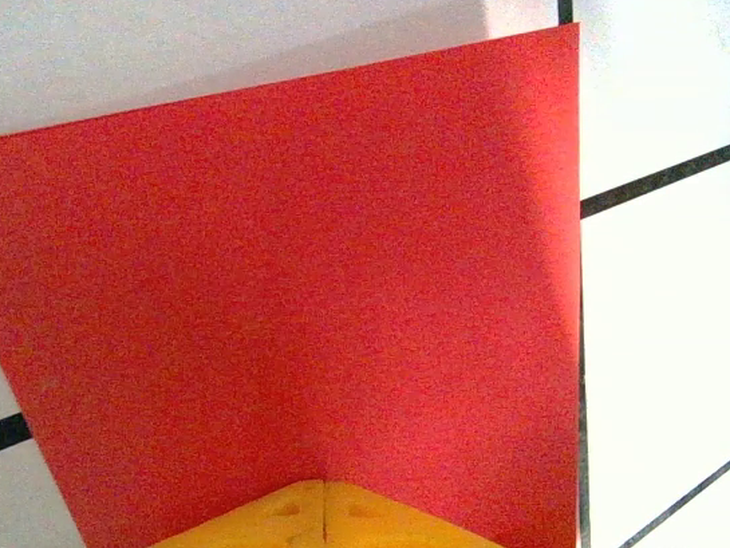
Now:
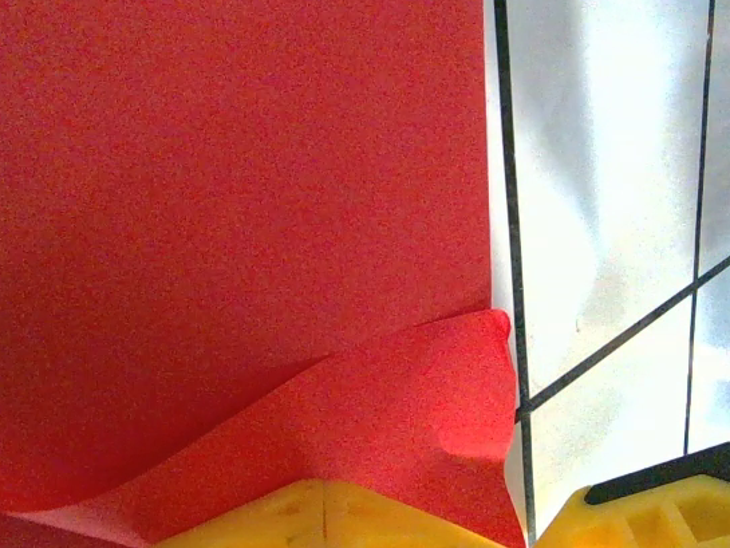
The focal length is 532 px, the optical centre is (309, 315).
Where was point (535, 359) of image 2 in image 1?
[597, 534]
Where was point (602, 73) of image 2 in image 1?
[678, 275]
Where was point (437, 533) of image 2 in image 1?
on the gripper
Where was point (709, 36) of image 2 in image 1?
out of view
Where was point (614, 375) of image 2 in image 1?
[682, 526]
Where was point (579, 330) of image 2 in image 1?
[644, 498]
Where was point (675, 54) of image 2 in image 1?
out of view
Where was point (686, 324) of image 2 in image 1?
out of view
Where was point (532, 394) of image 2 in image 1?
out of view
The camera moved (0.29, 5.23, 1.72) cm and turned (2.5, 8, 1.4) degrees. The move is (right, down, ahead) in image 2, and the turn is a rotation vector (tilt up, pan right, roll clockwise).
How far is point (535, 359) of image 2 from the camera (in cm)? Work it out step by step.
Same point in image 1: (597, 534)
Lens distortion: small
Corrected for the turn = (597, 534) rotated by (-2.5, -8, -1.4) degrees = (516, 541)
Shift in y = 541 - 359 = 182 px
Pixels from centre = 541 - 315 = 226 px
Depth = (focal length * move down - pixels from centre * move ahead) / shift = (532 * 5.23 - 226 * 1.72) / 182 = (2782.36 - 388.72) / 182 = 2393.64 / 182 = 13.2 cm
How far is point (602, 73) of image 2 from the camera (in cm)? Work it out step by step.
Same point in image 1: (678, 275)
Lens distortion: small
Corrected for the turn = (678, 275) rotated by (-2.5, -8, -1.4) degrees = (576, 293)
Shift in y = 293 - 73 = 220 px
Pixels from centre = 293 - 315 = -22 px
Depth = (focal length * move down - pixels from centre * move ahead) / shift = (532 * 5.23 - (-22) * 1.72) / 220 = (2782.36 - (-37.84)) / 220 = 2820.2 / 220 = 12.8 cm
